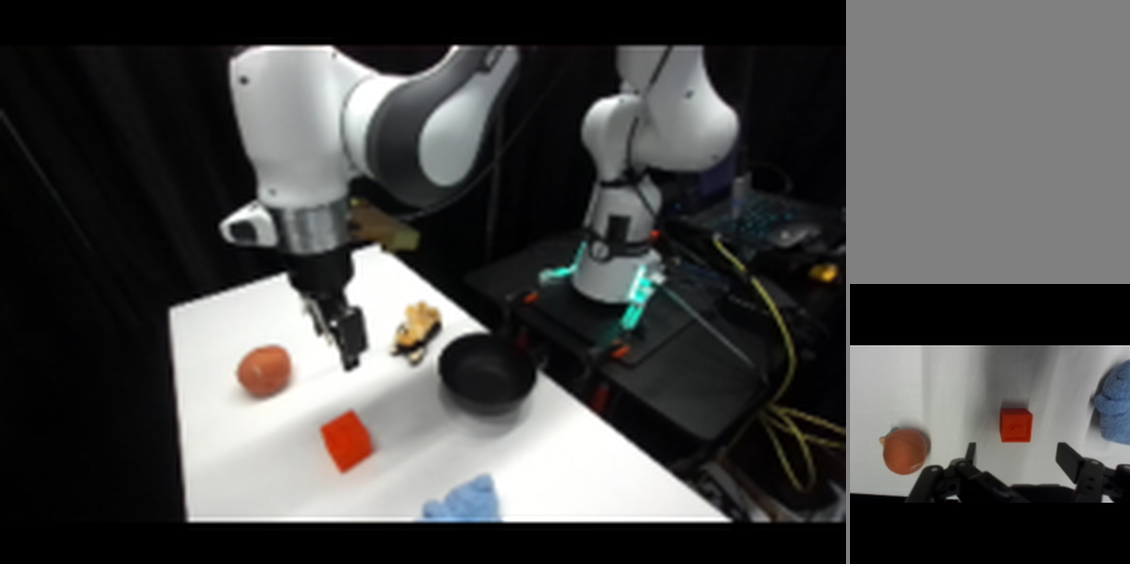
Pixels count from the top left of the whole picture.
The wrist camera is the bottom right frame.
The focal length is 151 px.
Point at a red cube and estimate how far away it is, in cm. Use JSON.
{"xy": [1016, 424], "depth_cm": 28.5}
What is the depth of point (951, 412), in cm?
33.0
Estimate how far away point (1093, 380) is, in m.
0.308
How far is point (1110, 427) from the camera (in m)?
0.281
